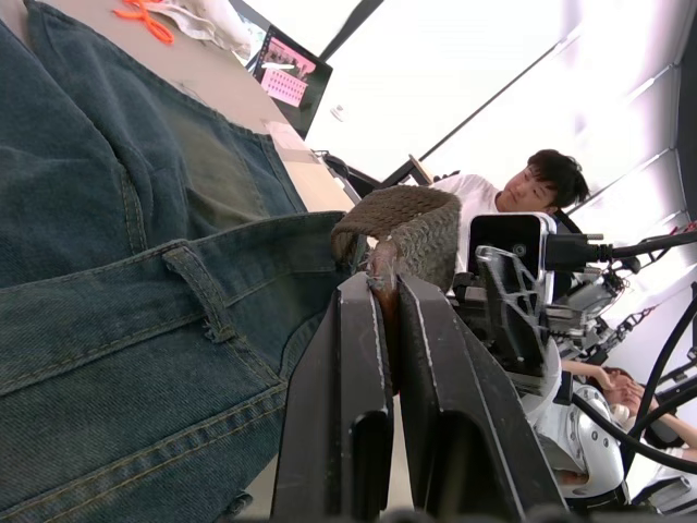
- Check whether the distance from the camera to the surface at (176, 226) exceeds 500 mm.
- No.
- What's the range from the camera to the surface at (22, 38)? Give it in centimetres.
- It's 30 cm away.
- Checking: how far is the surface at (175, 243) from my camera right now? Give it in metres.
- Around 0.24 m.
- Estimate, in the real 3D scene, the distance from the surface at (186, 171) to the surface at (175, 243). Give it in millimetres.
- Close to 121 mm.
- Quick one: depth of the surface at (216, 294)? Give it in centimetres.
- That's 24 cm.
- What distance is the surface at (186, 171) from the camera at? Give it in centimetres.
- That's 34 cm.
